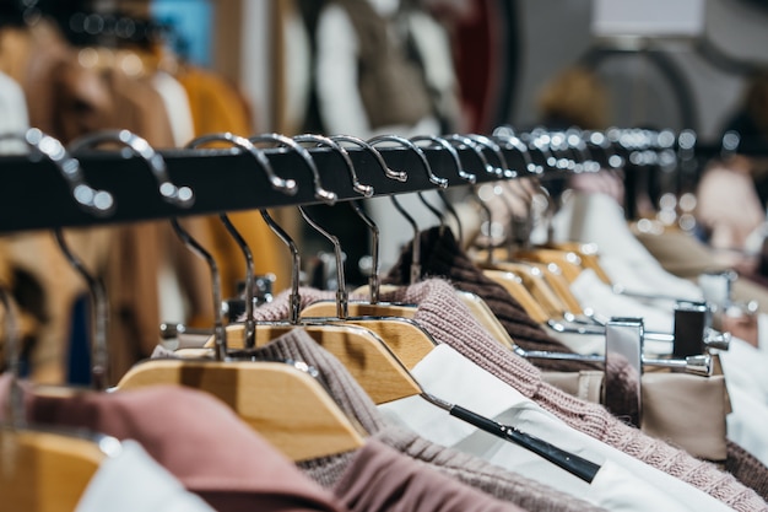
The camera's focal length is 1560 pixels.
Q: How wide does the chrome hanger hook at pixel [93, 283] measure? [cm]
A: 5.8 cm
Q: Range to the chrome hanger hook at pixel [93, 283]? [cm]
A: 69.8 cm
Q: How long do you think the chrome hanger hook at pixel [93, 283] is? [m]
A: 0.106 m
